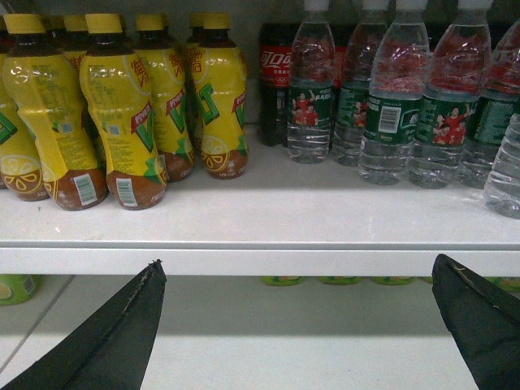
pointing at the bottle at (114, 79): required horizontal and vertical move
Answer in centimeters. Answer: left: 15 centimeters / up: 1 centimeter
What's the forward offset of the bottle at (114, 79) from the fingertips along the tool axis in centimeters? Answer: 25 centimeters
